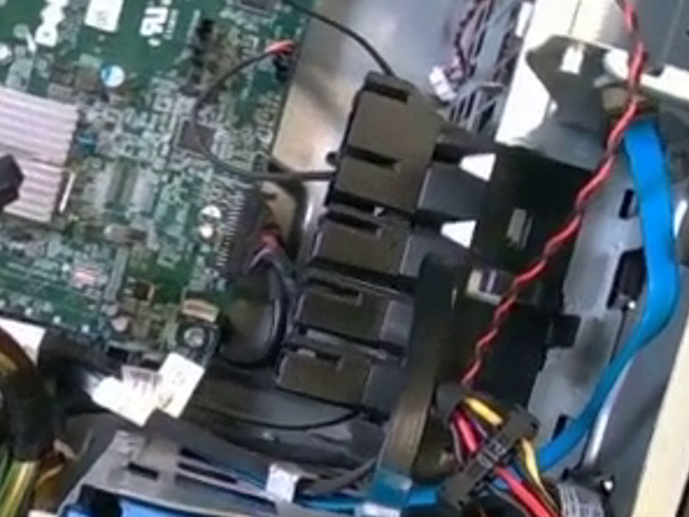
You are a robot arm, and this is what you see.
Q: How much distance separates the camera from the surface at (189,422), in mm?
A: approximately 292 mm
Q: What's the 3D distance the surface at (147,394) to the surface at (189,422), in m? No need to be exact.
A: approximately 0.02 m
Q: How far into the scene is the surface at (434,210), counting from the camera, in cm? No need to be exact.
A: approximately 28 cm
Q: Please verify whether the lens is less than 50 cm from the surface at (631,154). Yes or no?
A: yes
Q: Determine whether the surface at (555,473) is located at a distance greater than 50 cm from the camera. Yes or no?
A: no
